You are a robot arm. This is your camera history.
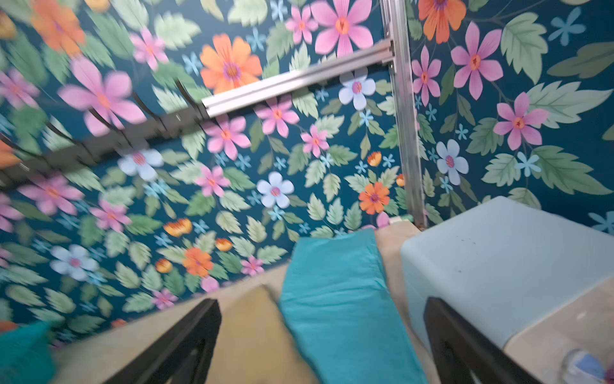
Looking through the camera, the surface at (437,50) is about 36.7 centimetres away.
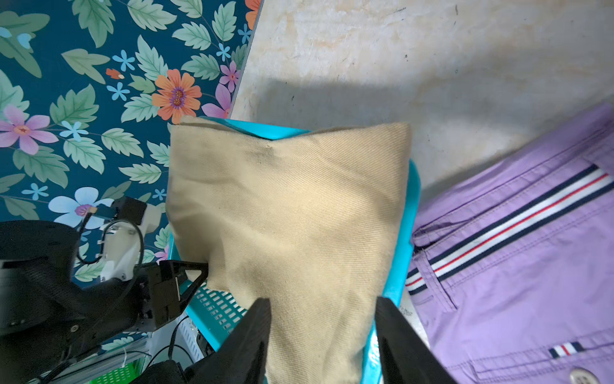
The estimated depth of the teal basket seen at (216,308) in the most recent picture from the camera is 29.4 centimetres.
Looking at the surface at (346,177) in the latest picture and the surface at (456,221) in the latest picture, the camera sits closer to the surface at (346,177) in the latest picture.
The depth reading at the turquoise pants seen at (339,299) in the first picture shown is 37.5 centimetres.
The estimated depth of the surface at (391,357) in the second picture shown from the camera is 7.4 centimetres.
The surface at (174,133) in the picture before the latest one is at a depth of 44.4 centimetres.
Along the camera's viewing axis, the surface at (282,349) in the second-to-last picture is 31.2 centimetres out.
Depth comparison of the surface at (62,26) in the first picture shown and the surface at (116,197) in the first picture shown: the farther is the surface at (116,197) in the first picture shown.
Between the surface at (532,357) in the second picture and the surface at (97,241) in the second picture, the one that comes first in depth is the surface at (532,357) in the second picture.
